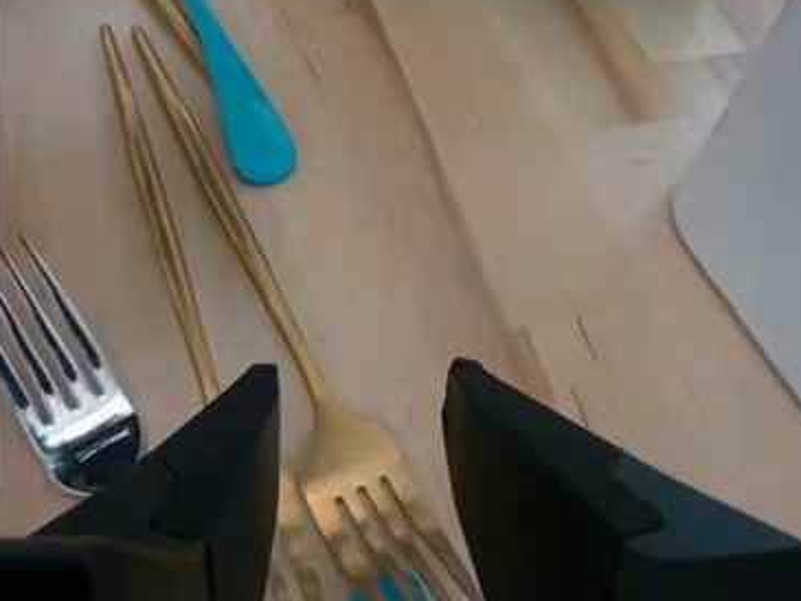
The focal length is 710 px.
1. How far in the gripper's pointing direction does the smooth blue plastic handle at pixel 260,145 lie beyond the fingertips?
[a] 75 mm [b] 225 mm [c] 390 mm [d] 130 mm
d
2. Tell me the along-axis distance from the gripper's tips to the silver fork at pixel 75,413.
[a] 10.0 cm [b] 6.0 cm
b
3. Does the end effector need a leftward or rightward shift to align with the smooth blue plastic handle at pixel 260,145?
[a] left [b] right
a
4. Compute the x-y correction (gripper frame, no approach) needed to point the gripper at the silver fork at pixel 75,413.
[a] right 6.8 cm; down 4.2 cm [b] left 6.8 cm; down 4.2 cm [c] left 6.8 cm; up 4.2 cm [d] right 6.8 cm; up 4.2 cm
b
